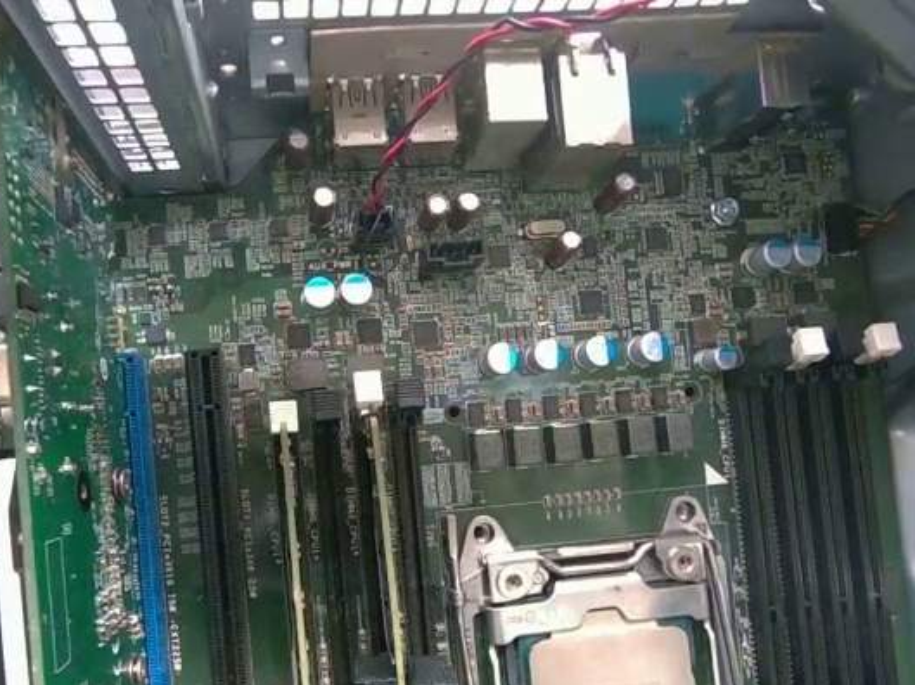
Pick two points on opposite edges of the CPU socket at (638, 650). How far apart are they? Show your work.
Actual size ~ 7.4 cm
Edge pixels: (465, 667), (735, 642)
Apparent size = sqrt((735 - 465)**2 + (667 - 642)**2) = 271 px
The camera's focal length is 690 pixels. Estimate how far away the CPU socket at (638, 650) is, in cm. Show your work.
Depth = focal length * actual size / apparent size = 690 * 7.4 / 271 = 18.8 cm
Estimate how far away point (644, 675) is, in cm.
17.6
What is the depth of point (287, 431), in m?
0.157
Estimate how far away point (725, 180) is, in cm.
19.2
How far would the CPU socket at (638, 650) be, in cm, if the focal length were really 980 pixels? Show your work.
Depth = focal length * actual size / apparent size = 980 * 7.4 / 271 = 26.8 cm
